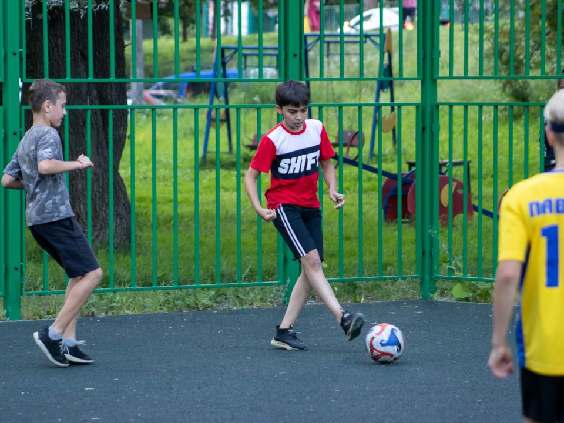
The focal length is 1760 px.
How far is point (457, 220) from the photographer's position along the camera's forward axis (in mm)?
18750

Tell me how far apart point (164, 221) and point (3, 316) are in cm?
872

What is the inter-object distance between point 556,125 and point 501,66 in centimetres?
2778

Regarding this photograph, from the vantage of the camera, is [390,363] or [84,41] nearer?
[390,363]

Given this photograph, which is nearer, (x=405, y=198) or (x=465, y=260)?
(x=465, y=260)

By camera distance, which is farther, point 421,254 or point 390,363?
point 421,254

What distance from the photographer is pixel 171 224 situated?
21.0 m

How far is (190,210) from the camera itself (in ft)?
75.6

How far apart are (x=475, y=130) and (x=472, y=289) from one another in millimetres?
20674

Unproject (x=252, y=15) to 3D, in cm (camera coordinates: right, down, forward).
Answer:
(-98, -645, 5781)

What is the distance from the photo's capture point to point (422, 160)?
1384 cm

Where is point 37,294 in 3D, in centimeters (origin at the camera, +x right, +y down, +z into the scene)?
(-175, 60, 1259)

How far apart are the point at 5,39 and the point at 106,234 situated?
4560 millimetres

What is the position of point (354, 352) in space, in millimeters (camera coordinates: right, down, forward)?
(441, 859, 10672)

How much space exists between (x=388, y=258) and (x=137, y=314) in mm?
4550

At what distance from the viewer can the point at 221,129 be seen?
38406mm

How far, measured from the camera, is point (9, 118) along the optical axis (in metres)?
12.3

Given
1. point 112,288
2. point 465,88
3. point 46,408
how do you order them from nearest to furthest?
point 46,408 < point 112,288 < point 465,88

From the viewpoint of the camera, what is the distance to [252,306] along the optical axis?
1355 centimetres

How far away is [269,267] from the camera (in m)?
16.4

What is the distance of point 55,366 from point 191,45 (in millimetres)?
63364

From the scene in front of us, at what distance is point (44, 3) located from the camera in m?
12.5

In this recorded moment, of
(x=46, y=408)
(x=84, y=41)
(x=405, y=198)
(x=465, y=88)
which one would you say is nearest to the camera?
(x=46, y=408)
